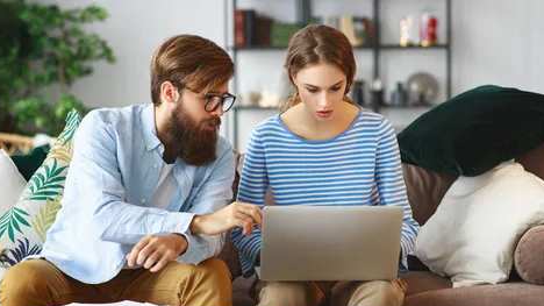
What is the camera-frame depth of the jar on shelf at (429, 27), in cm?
650.4
